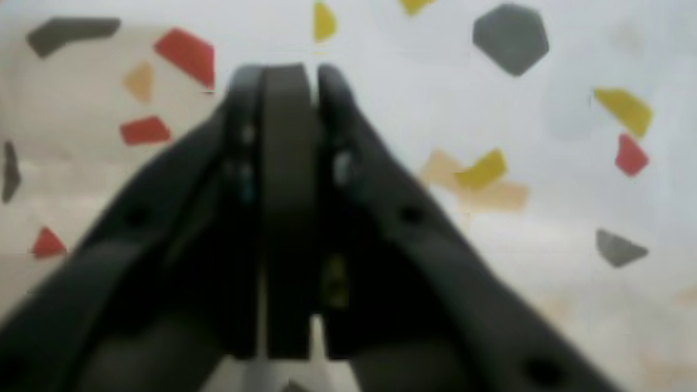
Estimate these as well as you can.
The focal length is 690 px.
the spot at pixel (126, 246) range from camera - 8.1 cm.
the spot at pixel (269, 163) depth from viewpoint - 9.7 cm.
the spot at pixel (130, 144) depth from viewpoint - 14.2 cm.
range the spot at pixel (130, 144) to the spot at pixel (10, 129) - 2.6 cm.
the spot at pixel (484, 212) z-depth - 14.5 cm.
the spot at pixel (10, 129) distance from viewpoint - 14.0 cm.
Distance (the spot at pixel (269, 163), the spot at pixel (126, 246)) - 2.5 cm.
